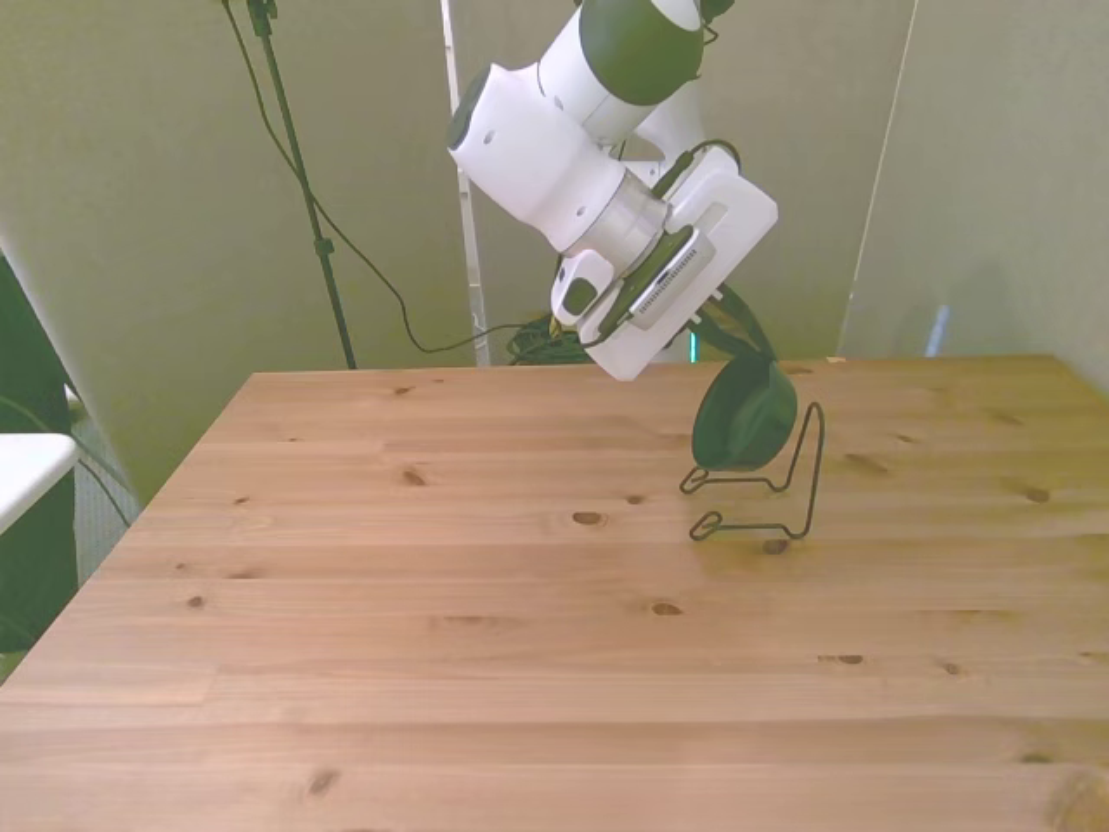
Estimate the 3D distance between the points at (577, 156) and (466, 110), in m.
0.087
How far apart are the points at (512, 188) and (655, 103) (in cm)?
13.2
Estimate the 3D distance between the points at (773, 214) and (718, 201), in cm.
4.7
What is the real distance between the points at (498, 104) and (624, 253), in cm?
14.3
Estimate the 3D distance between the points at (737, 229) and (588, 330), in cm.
14.7
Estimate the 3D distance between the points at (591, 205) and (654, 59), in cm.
10.8
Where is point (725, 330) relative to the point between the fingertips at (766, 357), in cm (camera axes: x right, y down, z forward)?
-4.6, -2.2, -2.8
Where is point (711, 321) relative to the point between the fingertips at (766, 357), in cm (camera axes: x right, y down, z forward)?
-5.9, -2.9, -3.2
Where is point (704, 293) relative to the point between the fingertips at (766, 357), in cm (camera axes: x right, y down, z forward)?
-6.9, -5.0, -5.1
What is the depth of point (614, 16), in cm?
47.9
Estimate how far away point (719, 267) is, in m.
0.575
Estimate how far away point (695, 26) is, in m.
0.492
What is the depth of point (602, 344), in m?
0.599
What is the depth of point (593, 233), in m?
0.530
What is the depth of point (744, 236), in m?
0.564
